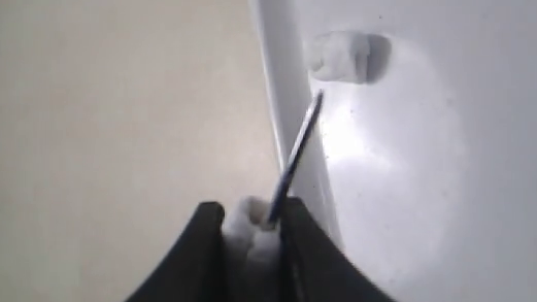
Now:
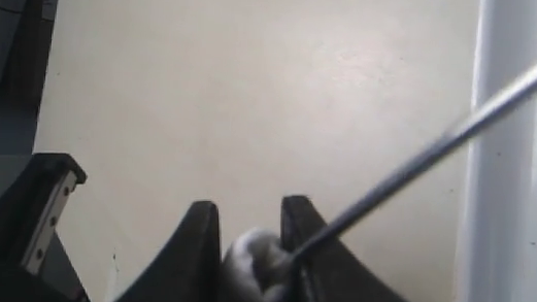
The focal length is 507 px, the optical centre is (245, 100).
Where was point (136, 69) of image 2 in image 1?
[19, 244]
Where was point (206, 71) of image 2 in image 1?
[84, 233]
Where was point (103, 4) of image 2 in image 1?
out of view
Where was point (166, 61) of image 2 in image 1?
[45, 229]
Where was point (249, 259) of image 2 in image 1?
moved
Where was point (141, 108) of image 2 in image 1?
[32, 284]
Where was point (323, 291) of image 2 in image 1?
on the gripper
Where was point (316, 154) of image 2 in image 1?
hidden
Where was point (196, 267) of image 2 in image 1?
on the gripper
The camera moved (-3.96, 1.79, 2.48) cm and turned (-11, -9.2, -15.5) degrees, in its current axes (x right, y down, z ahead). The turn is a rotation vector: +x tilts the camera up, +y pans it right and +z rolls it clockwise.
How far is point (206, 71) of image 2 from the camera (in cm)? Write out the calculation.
In image 1: (84, 233)
Lens distortion: small
Without the rotation = (84, 233) rotated by (11, 9.2, 15.5) degrees = (157, 97)
Shift in x = 157 - 206 = -49 px
Pixels from centre = 157 - 245 = -88 px
Depth = (focal length · move right - pixels from centre · move ahead) / shift = (507 · (-3.96) - (-88) · 2.48) / (-49) = (-2007.72 - (-218.24)) / (-49) = -1789.48 / (-49) = 36.5 cm
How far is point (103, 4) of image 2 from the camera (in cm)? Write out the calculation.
In image 1: out of view, so can't triangulate
Estimated depth ≈ 57.7 cm
